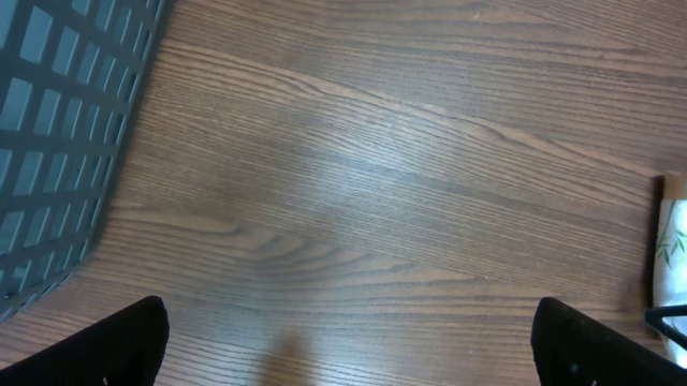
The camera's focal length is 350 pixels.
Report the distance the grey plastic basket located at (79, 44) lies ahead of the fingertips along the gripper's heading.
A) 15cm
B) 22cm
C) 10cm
A)
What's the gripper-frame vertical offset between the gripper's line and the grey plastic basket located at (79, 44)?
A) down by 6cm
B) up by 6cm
B)
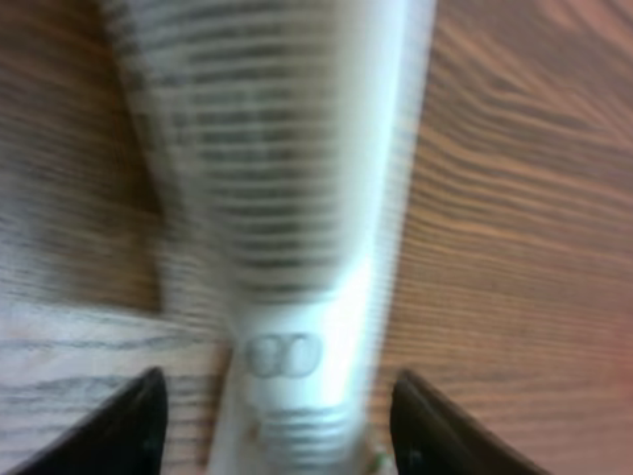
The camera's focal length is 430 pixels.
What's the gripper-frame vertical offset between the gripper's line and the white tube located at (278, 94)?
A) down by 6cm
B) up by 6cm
B)
